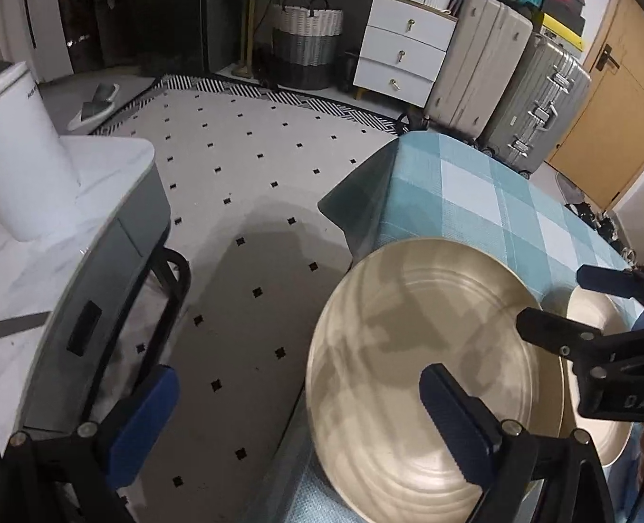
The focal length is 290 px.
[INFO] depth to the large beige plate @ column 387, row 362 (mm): 165
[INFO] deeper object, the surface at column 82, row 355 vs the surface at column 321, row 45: surface at column 321, row 45
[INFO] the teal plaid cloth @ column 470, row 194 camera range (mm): 273
